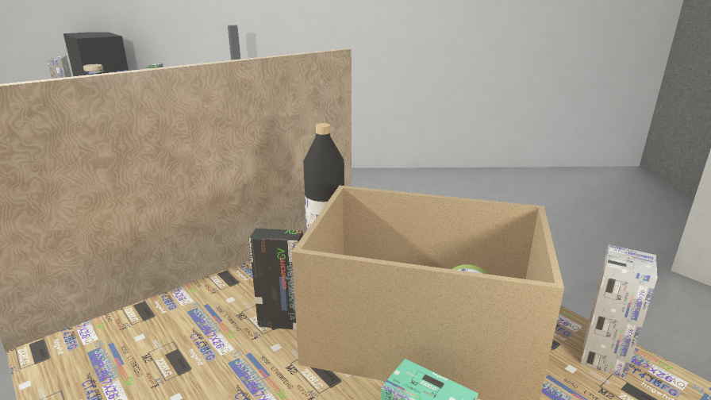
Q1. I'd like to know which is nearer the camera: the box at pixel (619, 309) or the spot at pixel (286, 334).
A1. the box at pixel (619, 309)

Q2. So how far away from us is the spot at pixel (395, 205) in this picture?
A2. 920 millimetres

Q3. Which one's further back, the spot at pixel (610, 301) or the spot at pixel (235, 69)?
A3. the spot at pixel (235, 69)

